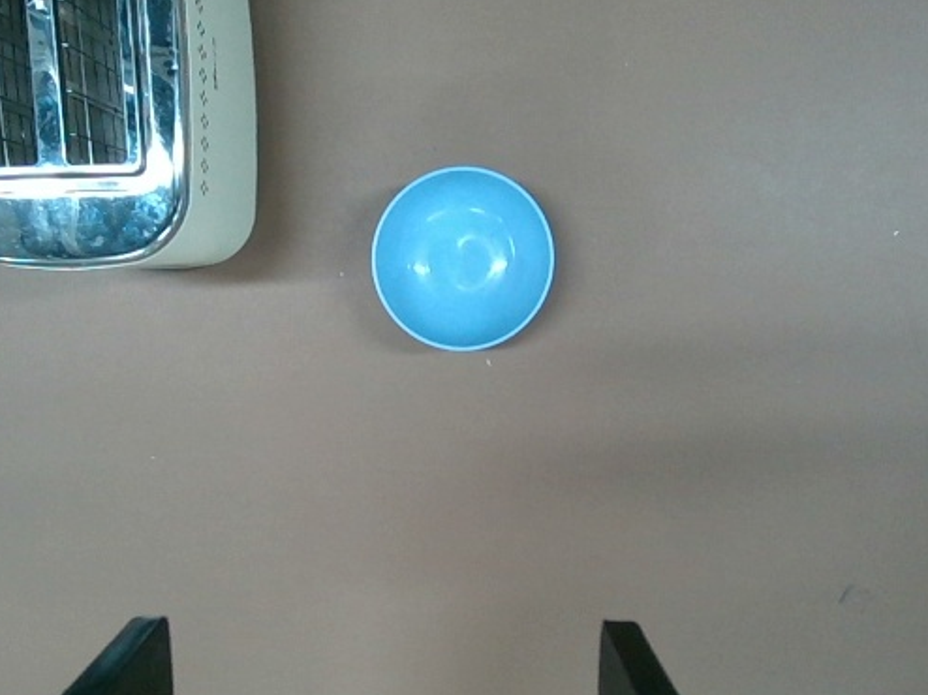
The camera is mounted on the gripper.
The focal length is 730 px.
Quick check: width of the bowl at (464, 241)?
Roughly 13.7 cm.
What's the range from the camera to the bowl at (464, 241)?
Roughly 57.7 cm.
